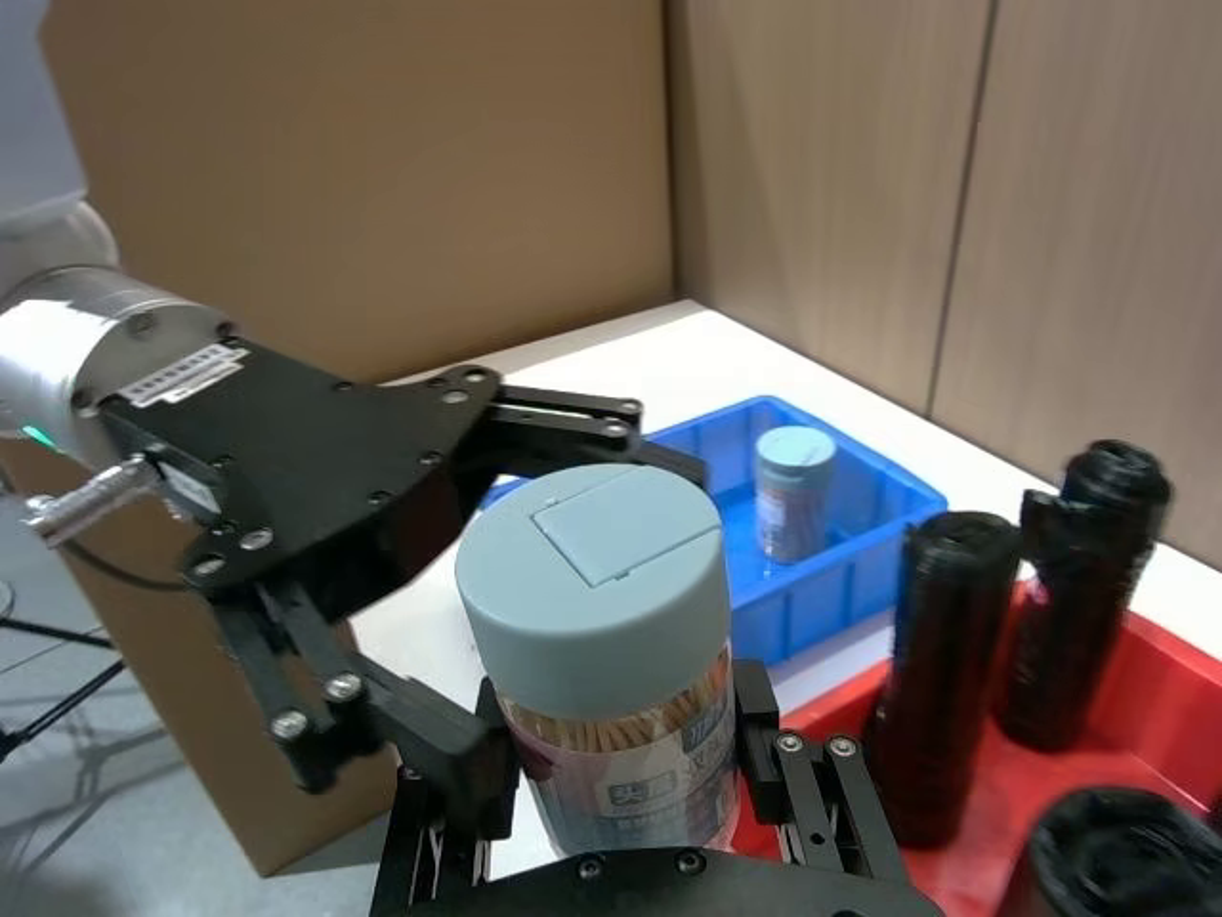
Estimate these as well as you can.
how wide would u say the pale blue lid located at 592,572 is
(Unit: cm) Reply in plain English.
The pale blue lid located at 592,572: about 4.3 cm.
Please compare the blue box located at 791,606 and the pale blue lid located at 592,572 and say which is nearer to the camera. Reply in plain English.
The pale blue lid is closer.
